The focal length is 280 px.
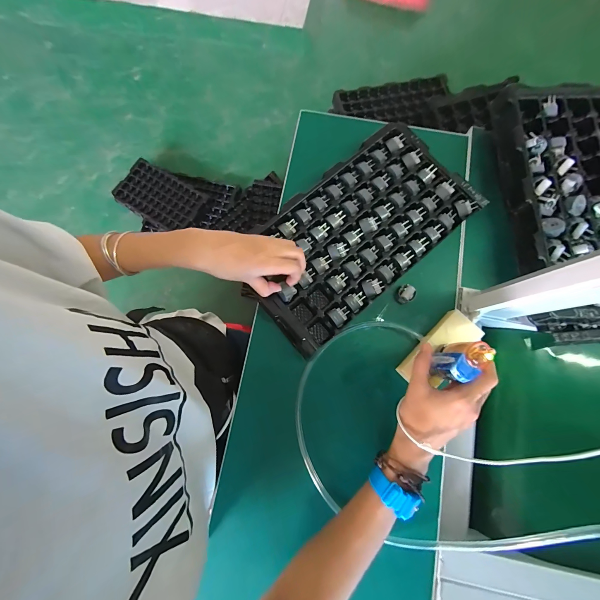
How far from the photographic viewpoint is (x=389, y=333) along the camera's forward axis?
0.44 metres

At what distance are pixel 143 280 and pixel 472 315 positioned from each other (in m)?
1.16

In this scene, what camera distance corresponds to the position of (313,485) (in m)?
0.38

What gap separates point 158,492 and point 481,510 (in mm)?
542

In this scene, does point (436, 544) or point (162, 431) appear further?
point (436, 544)

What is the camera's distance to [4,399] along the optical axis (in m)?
0.17

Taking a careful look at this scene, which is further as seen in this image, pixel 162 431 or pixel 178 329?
pixel 178 329

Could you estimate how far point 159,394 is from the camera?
27.9 cm

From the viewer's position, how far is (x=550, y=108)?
0.43m

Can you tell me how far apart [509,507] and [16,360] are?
2.248 feet

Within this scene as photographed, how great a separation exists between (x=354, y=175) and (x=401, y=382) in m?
0.33

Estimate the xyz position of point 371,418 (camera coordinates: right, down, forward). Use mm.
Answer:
(102, 168, 406)

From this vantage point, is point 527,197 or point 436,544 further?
point 527,197

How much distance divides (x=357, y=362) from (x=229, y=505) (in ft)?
0.88

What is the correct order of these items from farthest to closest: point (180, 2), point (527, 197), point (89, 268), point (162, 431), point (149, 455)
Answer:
1. point (180, 2)
2. point (527, 197)
3. point (89, 268)
4. point (162, 431)
5. point (149, 455)

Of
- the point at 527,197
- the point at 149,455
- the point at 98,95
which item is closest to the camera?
the point at 149,455

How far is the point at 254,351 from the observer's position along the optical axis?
449 mm

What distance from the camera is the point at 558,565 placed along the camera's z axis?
375 mm

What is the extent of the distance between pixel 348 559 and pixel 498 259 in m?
0.44

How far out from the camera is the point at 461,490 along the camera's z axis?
0.41 metres

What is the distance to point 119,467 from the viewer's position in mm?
217

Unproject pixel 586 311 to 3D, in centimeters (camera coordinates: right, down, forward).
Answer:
(35.7, 1.4, 35.9)

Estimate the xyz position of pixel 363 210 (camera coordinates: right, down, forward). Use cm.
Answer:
(9.7, -13.8, 43.6)
